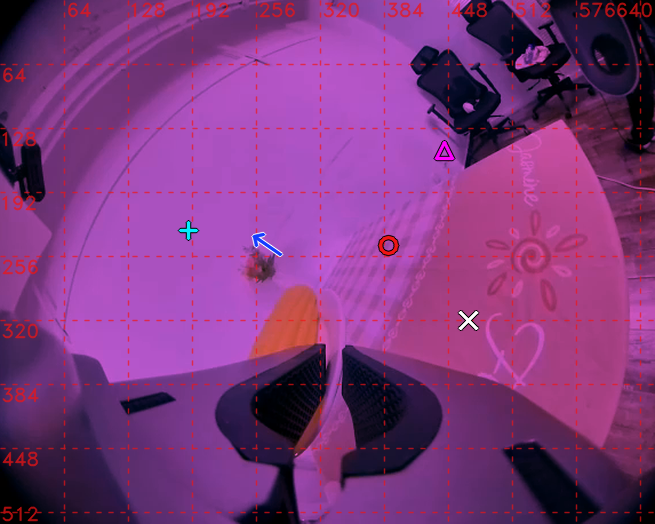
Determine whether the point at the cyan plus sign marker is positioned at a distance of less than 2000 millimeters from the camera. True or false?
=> true
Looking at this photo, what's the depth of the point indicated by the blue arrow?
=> 883 millimeters
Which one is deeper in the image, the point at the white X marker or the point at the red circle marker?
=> the point at the red circle marker
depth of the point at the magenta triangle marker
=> 1229 millimeters
